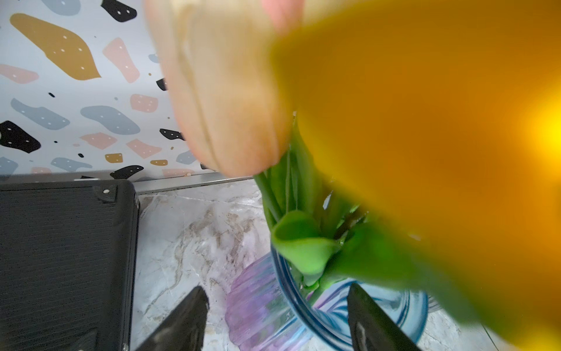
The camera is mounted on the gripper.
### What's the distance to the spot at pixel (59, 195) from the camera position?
Approximately 0.226 m.

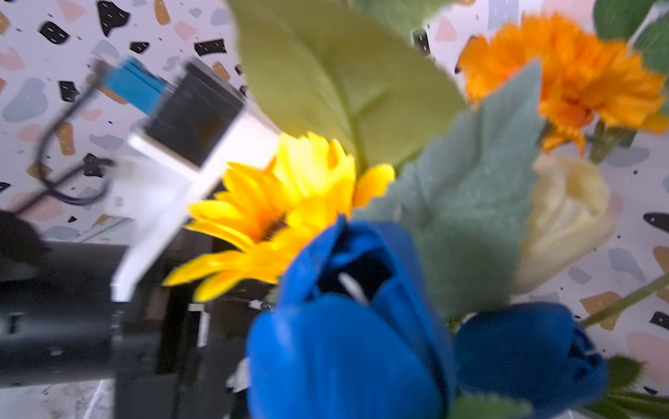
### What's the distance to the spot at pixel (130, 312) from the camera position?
Approximately 0.130 m.

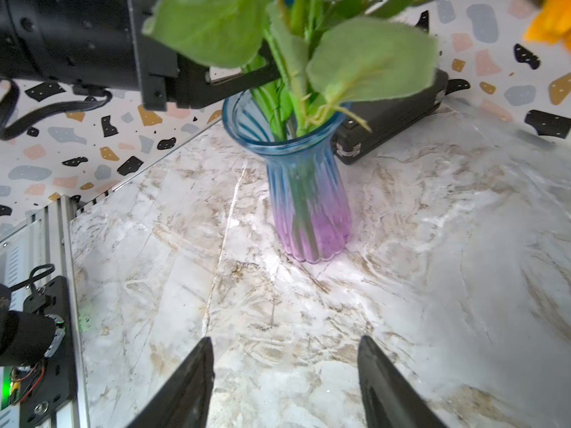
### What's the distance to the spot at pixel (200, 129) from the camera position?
Approximately 0.636 m.

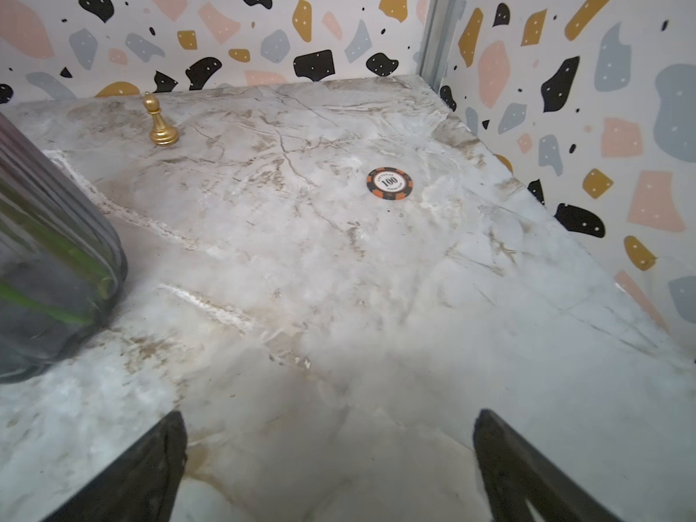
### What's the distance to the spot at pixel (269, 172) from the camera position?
Approximately 0.257 m.

